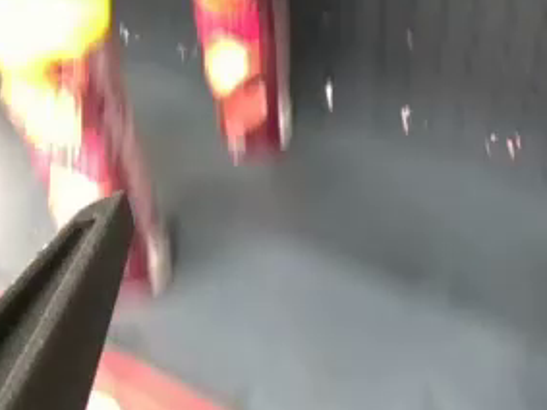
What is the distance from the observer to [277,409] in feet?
1.309

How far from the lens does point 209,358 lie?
0.428 meters

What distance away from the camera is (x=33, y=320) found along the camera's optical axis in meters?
0.095

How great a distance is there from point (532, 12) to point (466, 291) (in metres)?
0.208

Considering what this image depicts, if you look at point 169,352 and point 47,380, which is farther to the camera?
point 169,352

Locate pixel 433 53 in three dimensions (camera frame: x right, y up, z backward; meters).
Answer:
(0.130, 0.124, -0.512)

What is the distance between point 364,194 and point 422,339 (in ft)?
0.484

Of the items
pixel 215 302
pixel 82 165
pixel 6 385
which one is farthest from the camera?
pixel 215 302

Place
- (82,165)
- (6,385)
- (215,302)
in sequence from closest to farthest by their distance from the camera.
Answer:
(6,385) < (82,165) < (215,302)

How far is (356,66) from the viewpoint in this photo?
0.562 metres

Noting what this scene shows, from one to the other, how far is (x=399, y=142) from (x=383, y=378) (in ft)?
0.796

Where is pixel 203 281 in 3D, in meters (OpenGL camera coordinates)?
(-0.051, -0.057, -0.475)

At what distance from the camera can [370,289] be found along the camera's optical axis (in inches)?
18.13

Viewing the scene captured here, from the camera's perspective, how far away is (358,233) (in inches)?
19.69

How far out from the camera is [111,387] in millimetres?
431

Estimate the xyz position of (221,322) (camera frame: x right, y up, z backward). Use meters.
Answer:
(-0.037, -0.082, -0.449)

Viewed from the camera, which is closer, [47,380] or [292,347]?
[47,380]

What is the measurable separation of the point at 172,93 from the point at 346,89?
0.180m

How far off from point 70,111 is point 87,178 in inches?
1.78

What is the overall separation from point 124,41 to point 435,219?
0.394 m

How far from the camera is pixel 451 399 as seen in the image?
39.3 cm

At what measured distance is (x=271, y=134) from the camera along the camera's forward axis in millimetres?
544

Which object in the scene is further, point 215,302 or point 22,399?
point 215,302
